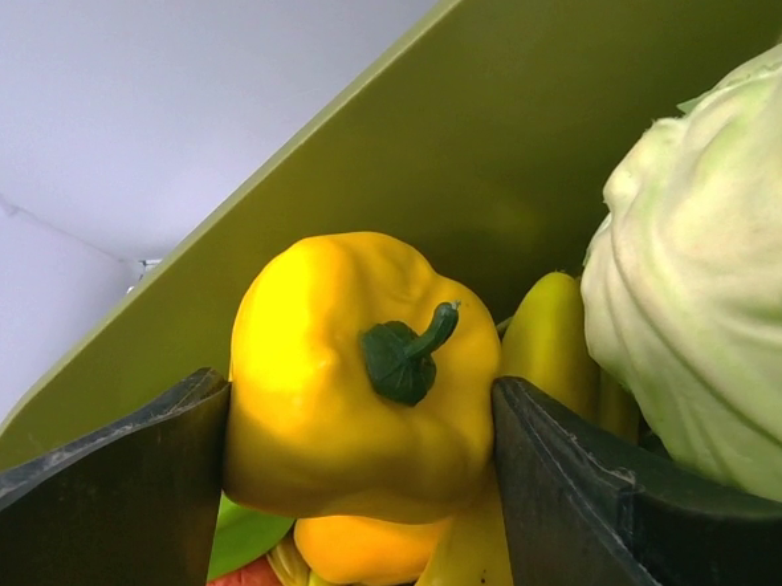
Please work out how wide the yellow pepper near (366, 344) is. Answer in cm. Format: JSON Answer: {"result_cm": 6.0}
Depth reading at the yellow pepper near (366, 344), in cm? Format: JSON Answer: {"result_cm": 11.9}
